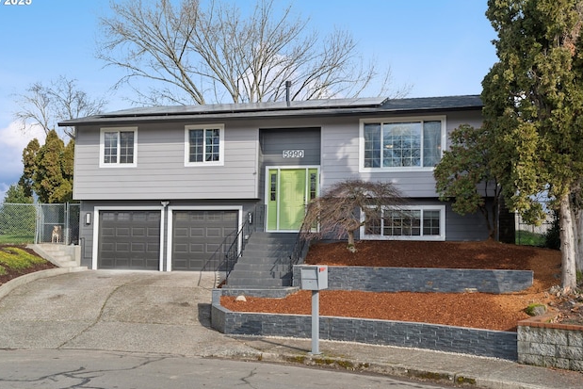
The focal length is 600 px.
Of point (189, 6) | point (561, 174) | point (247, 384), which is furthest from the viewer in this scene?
point (189, 6)

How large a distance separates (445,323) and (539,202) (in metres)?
3.47

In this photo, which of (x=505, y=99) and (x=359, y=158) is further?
(x=359, y=158)

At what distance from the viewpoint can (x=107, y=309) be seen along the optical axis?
14.4 m

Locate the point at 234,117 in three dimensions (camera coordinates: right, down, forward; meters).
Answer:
(-1.77, -2.42, 18.76)

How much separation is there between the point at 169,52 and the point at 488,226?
75.3 feet

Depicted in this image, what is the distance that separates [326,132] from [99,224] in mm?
8422

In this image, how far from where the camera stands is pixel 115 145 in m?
20.3

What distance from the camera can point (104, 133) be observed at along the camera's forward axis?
66.6ft

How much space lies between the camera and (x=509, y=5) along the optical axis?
1260cm

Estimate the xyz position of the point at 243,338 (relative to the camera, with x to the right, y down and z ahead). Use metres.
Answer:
(-0.95, 2.86, 11.90)

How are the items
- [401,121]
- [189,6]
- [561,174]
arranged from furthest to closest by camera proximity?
[189,6] > [401,121] > [561,174]

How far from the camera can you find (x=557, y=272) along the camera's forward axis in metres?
13.4

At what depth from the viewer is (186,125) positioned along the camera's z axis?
19.6 m

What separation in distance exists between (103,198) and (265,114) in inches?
245

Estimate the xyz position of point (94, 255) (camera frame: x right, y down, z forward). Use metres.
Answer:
(-6.67, 2.07, 20.30)

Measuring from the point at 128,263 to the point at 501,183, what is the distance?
40.8ft

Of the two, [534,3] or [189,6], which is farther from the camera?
[189,6]

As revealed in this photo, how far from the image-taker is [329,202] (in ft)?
51.4

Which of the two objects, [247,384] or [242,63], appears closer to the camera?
[247,384]

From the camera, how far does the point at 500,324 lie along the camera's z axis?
34.6 feet

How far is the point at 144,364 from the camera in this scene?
31.9 feet

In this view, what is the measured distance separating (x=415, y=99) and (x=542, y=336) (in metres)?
12.0
